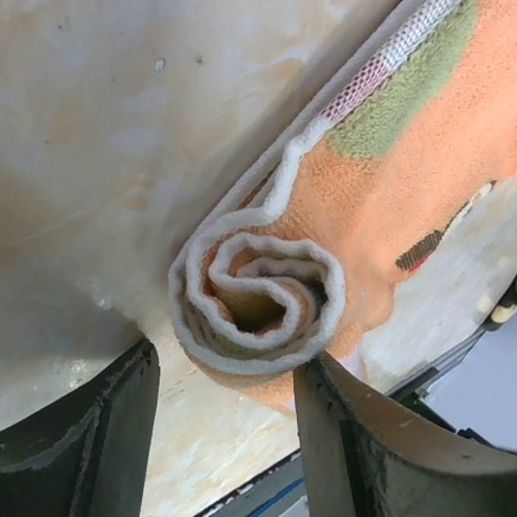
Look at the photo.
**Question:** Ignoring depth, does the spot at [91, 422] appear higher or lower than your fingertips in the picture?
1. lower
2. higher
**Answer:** 1

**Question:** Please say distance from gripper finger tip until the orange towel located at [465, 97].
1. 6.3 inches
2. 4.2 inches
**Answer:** 2

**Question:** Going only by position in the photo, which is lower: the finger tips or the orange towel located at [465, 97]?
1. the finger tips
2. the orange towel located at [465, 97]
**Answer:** 1

